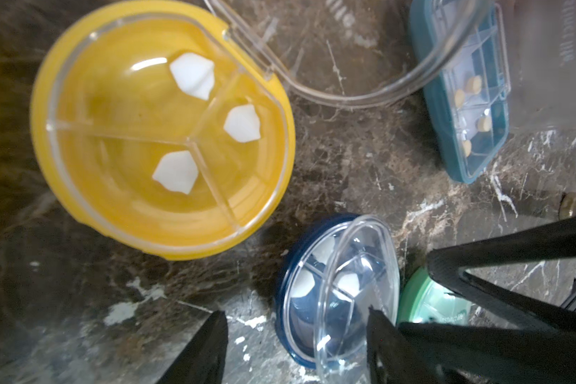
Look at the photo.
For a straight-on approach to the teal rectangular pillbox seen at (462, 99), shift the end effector 110 mm right and 67 mm up.
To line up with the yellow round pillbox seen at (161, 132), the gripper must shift left.
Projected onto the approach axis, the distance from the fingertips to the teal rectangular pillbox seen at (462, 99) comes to 102 mm.
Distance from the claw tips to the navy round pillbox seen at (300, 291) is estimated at 21 mm.
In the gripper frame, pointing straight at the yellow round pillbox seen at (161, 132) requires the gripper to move up.
